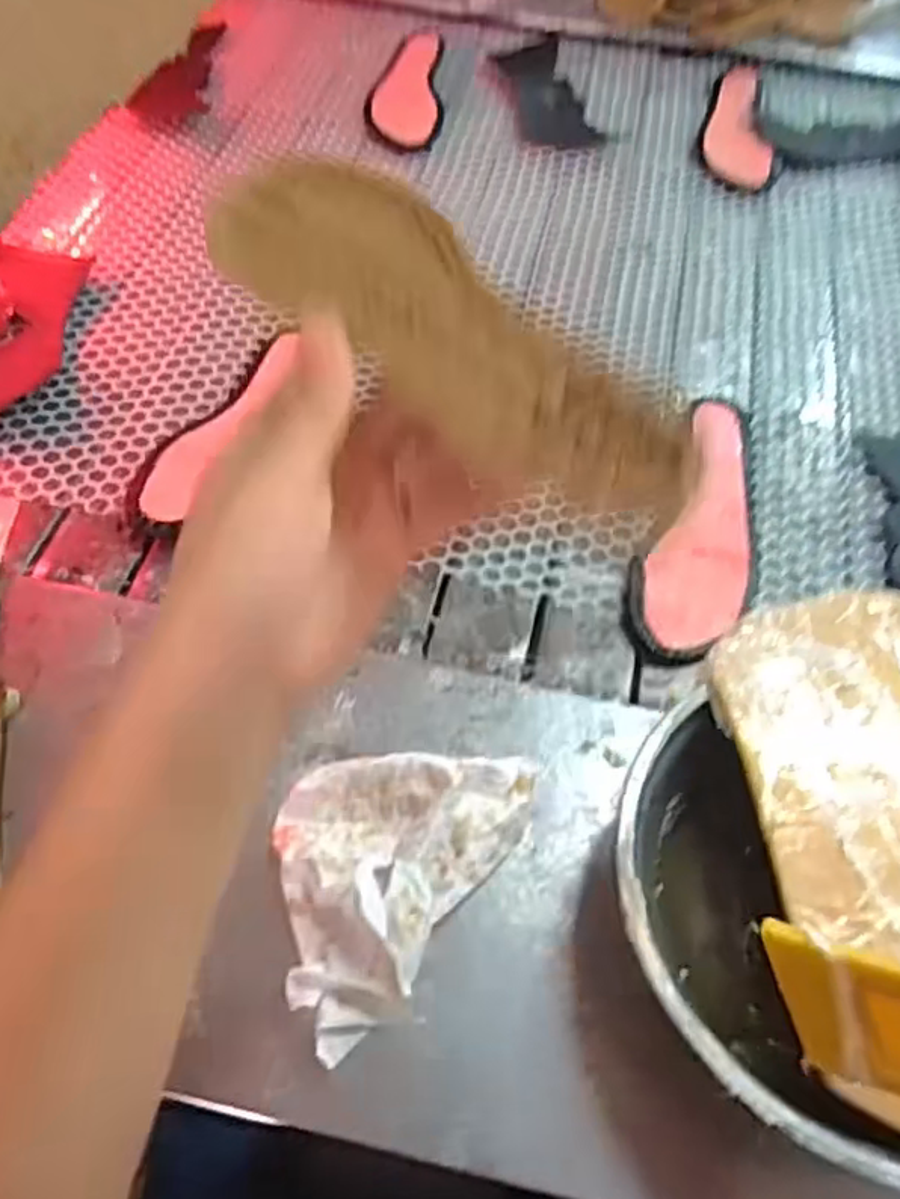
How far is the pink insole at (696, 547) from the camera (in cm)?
58.1
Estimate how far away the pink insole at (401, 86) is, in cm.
88.7
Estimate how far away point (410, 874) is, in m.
0.40
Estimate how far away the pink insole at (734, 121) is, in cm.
86.7
